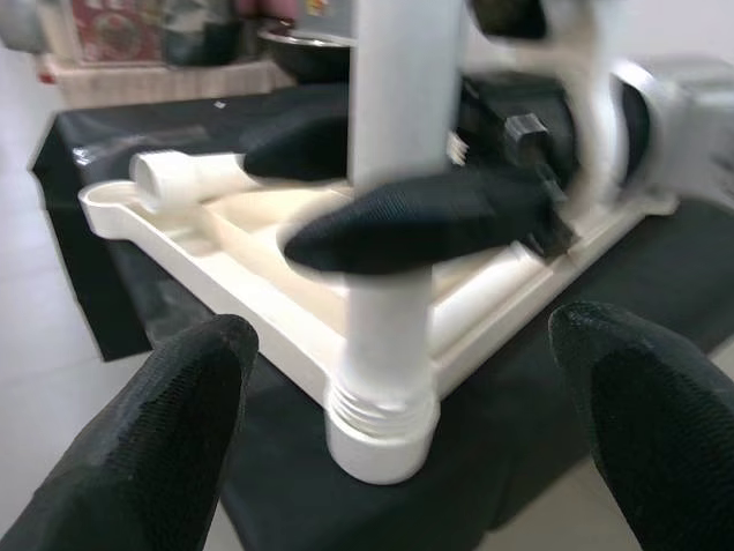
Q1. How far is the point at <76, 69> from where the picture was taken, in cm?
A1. 103.1 cm.

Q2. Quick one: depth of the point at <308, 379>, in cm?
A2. 27.3 cm.

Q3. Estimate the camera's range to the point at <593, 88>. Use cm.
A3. 15.2 cm.

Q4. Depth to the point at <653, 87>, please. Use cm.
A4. 17.8 cm.

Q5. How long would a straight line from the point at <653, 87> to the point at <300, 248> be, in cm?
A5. 15.2 cm.

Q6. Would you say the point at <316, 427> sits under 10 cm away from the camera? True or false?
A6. False.

